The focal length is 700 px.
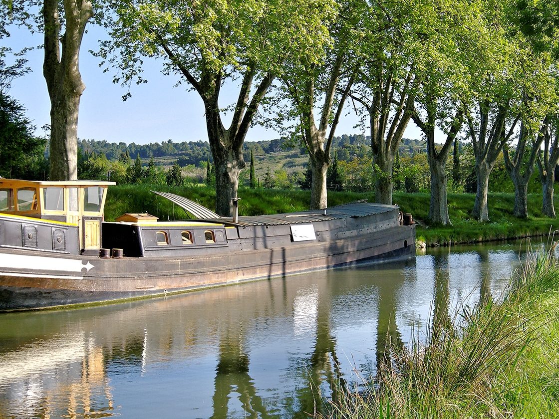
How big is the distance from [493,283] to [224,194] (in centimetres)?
1022

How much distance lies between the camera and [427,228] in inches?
1295

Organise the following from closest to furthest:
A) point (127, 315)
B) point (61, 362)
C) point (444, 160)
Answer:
point (61, 362) → point (127, 315) → point (444, 160)

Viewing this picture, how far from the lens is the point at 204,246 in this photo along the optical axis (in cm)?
1828

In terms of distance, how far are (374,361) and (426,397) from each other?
13.5 ft

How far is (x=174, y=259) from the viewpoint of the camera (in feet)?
56.4

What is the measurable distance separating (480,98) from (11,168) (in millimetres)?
20475

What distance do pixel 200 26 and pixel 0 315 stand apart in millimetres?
9141

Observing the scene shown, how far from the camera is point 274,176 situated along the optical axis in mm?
78046

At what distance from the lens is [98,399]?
838cm

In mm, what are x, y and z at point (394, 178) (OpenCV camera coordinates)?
(4749, -1269, 29277)

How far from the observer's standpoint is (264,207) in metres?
32.2

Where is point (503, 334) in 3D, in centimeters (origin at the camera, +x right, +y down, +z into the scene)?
(219, 123, 698)

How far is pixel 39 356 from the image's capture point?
10.6 meters

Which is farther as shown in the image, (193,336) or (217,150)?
(217,150)

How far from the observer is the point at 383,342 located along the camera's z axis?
1108cm

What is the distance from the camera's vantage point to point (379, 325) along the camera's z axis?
1233cm

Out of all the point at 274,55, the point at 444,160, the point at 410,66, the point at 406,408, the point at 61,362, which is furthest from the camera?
the point at 444,160

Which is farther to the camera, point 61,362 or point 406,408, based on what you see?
point 61,362

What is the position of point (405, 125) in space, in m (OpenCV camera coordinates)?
(5.36, -3.56, 30.19)

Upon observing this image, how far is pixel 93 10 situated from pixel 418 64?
1131 cm

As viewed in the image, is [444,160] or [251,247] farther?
[444,160]

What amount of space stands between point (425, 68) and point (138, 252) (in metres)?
13.4
